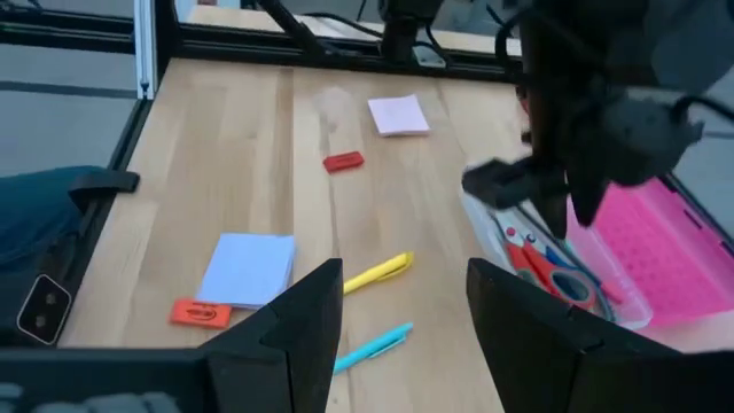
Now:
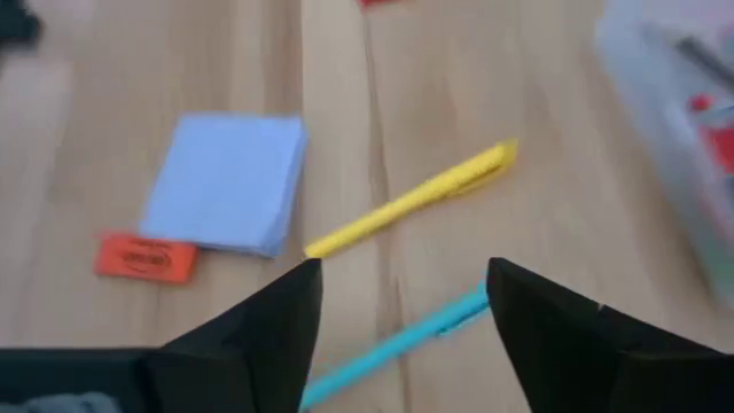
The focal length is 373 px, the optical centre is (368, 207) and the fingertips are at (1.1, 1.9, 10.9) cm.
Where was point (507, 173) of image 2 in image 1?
[408, 269]
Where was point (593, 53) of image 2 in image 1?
[458, 204]
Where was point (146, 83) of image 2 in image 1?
[201, 215]
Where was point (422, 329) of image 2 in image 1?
[360, 354]
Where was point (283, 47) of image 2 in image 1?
[282, 196]
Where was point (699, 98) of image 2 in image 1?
[509, 229]
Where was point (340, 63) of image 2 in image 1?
[315, 206]
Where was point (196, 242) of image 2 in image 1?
[232, 304]
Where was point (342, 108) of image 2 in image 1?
[316, 231]
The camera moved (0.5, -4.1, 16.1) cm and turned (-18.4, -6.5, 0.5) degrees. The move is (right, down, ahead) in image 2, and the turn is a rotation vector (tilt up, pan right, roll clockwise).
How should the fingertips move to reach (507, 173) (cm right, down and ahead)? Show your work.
Same point in image 1: (408, 269)
Lens distortion: small
With the camera's turn undone = (408, 269) rotated by (18.4, 6.5, -0.5) degrees = (452, 148)
Parallax in x = 452 - 507 = -55 px
Pixels from centre = 452 - 368 = 84 px
Depth = (focal length × move right - pixels from centre × move ahead) / parallax = (373 × 0.5 - 84 × 16.1) / (-55) = (186.5 - 1352.4) / (-55) = -1165.9 / (-55) = 21.2 cm
Right of the camera = (x - centre x) × depth / focal length = (507 - 368) × 21.2 / 373 = 7.9 cm
Down from the camera = (y - centre y) × depth / focal length = (173 - 207) × 21.2 / 373 = -1.9 cm
From the fingertips = (right, down, depth) - fingertips = (7.9, -1.9, 21.2) - (1.1, 1.9, 10.9) = (6.8, -3.8, 10.3) cm
Between the fingers? no
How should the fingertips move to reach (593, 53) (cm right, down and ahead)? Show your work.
Same point in image 1: (458, 204)
Lens distortion: small
With the camera's turn undone = (458, 204) rotated by (18.4, 6.5, -0.5) degrees = (511, 76)
Parallax in x = 511 - 593 = -82 px
Pixels from centre = 511 - 368 = 143 px
Depth = (focal length × move right - pixels from centre × move ahead) / parallax = (373 × 0.5 - 143 × 16.1) / (-82) = (186.5 - 2302.3) / (-82) = -2115.8 / (-82) = 25.8 cm
Right of the camera ≈ 15.8 cm
Down from the camera ≈ -10.8 cm
From the fingertips = (right, down, depth) - fingertips = (15.8, -10.8, 25.8) - (1.1, 1.9, 10.9) = (14.7, -12.7, 14.9) cm
Between the fingers? no
